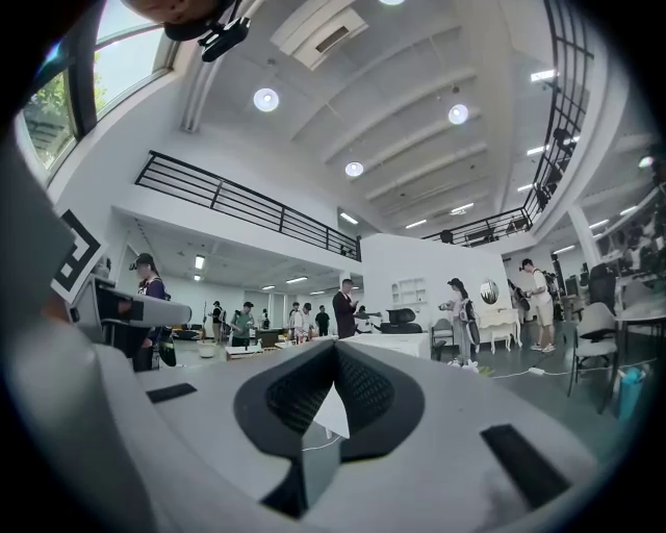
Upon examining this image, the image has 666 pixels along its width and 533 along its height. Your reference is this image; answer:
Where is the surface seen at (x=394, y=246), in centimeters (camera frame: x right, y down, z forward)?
(189.6, -45.0, 457.7)

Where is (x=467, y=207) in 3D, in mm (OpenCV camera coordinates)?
(6875, -2717, 6257)

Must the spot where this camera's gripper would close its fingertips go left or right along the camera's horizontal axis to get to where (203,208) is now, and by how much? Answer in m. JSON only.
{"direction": "left", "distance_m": 2.290}

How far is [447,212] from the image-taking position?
22.227ft

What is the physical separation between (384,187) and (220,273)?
23.979 feet

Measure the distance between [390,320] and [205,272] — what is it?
5.97 meters

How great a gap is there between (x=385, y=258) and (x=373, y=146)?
12.723ft

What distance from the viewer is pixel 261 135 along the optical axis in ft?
11.39

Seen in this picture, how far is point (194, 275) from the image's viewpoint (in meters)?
5.03

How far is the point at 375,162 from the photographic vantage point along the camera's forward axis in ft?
16.49

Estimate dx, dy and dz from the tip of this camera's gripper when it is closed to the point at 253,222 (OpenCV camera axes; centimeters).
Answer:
(-171.1, -88.6, 299.0)

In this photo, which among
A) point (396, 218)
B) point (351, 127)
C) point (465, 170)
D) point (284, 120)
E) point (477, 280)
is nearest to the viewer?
point (477, 280)

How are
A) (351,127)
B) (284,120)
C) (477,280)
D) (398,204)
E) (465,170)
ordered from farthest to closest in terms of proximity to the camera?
(398,204)
(465,170)
(351,127)
(284,120)
(477,280)

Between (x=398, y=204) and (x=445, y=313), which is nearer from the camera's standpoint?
(x=445, y=313)

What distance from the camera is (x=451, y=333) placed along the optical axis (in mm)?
3039

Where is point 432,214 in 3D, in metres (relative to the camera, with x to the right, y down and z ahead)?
(5.190, -2.401, 7.174)

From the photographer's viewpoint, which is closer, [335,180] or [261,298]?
[335,180]

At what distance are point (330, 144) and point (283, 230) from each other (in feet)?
11.18

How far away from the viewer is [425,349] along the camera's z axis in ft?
1.97

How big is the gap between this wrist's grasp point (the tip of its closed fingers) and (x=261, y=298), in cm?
820.1

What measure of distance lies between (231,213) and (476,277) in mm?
5731

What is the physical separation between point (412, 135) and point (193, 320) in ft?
35.58

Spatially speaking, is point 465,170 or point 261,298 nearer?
point 465,170

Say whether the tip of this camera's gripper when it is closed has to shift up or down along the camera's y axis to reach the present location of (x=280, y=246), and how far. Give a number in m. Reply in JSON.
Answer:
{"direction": "up", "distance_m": 0.368}

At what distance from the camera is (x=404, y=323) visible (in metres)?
1.45

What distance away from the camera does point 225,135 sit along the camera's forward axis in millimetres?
2753

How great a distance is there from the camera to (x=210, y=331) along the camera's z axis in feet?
17.99
